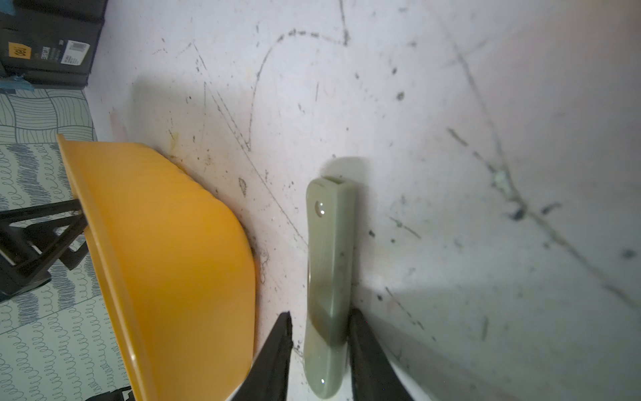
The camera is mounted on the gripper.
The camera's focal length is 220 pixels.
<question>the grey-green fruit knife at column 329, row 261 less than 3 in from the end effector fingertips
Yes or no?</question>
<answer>yes</answer>
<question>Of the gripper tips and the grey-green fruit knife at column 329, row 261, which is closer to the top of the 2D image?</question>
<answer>the grey-green fruit knife at column 329, row 261</answer>
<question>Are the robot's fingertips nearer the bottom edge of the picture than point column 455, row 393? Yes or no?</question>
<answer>no</answer>
